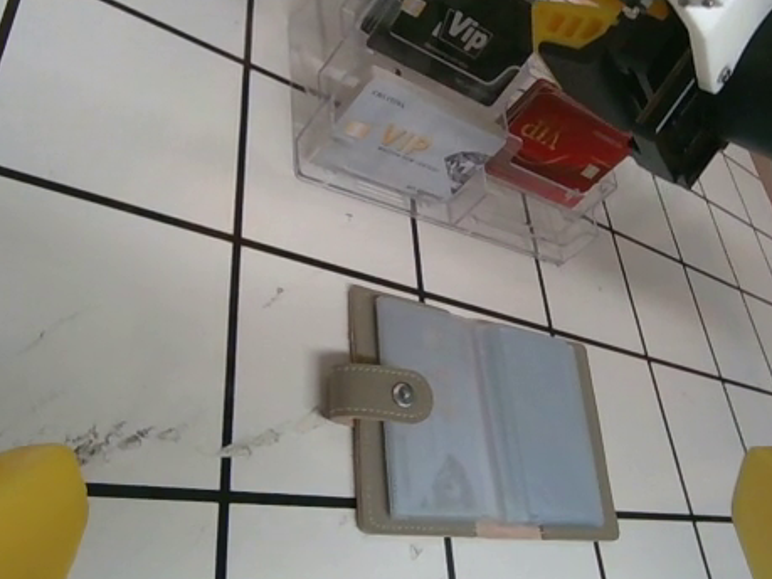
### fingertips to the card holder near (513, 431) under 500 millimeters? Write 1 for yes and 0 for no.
1

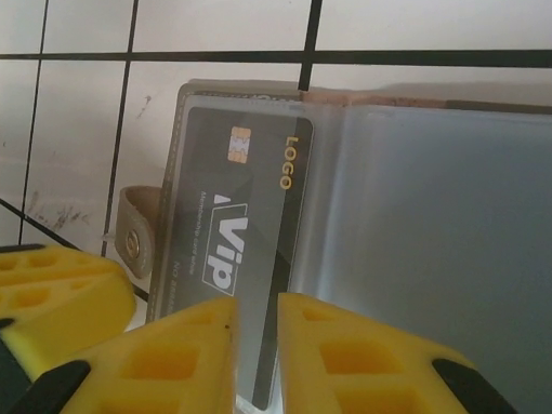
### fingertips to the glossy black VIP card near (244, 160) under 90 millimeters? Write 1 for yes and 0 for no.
1

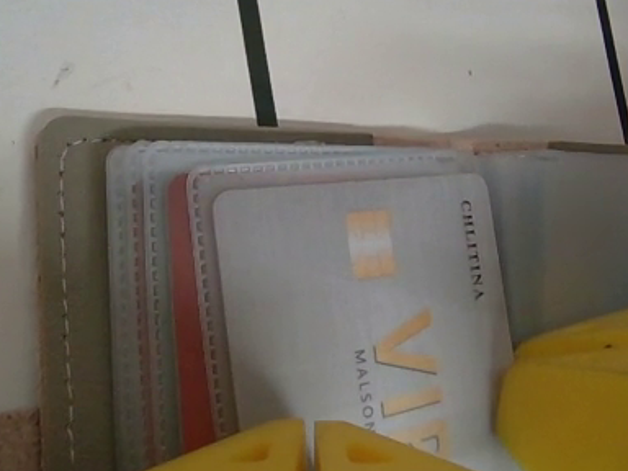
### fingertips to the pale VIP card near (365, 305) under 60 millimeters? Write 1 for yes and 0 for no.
1

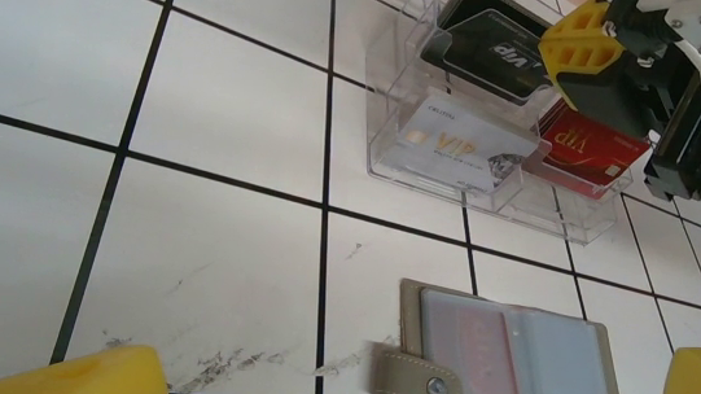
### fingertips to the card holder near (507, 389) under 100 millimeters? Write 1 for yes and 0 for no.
0

